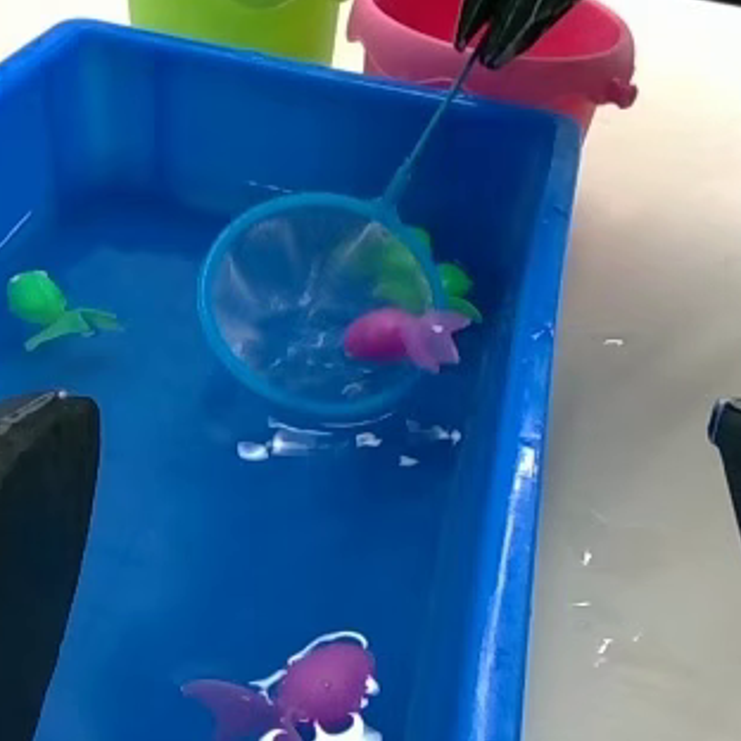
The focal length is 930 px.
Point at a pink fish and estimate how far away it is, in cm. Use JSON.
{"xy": [390, 333], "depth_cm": 27.3}
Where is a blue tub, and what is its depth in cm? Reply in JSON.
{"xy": [93, 162], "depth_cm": 35.1}
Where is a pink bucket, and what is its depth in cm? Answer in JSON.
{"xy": [554, 84], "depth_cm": 30.5}
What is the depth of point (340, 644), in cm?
22.1
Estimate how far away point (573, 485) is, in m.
0.286
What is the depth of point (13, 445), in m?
0.076
